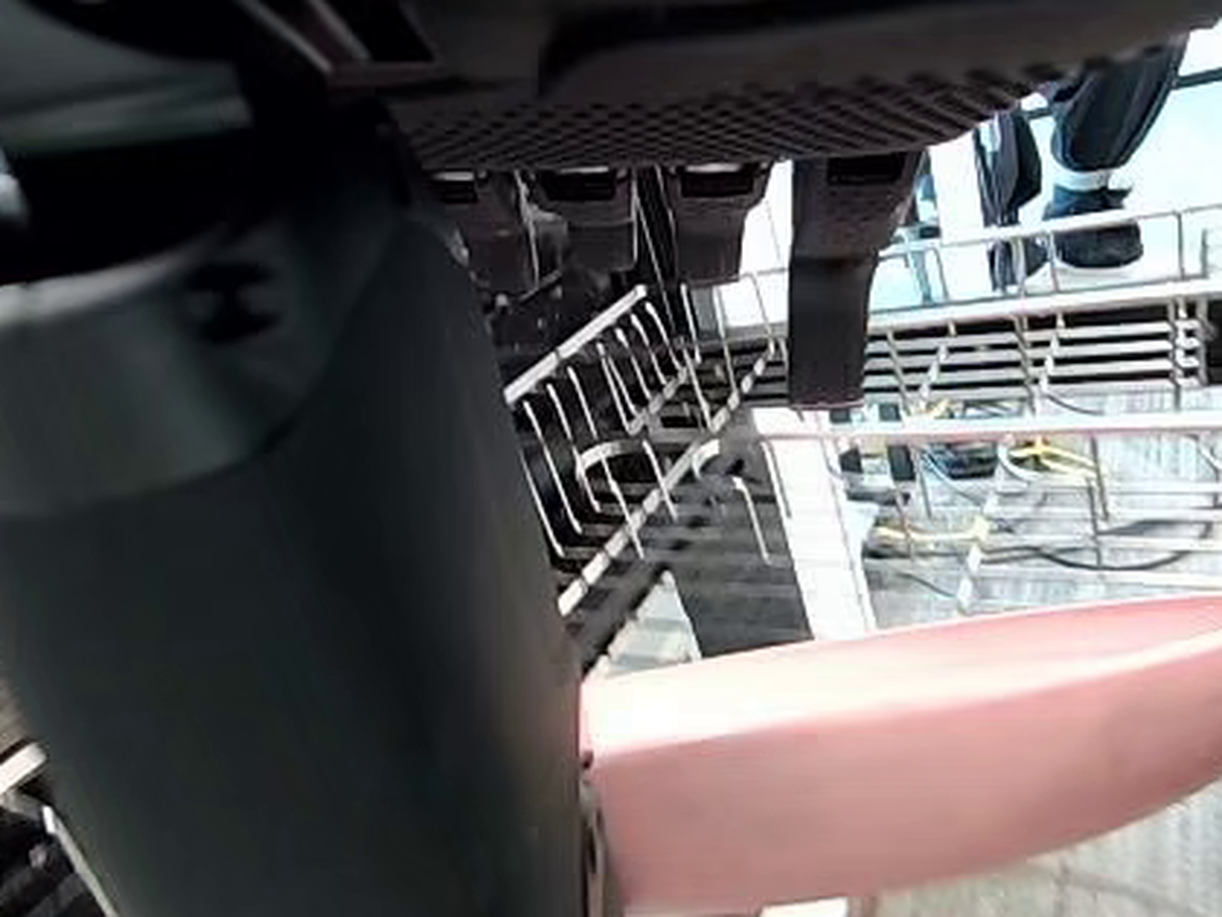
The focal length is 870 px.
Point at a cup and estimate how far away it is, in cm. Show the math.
Position in the image: (955, 746)
Opposite edges: (941, 625), (978, 872)
Apparent span = sqrt((978 - 941)^2 + (872 - 625)^2) = 250 px
Physical span ≈ 3.2 cm
Distance = focal length * physical span / apparent span = 870 * 3.2 / 250 = 11.1 cm
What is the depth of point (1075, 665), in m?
0.105
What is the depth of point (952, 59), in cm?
6.3
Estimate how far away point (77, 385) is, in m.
0.046
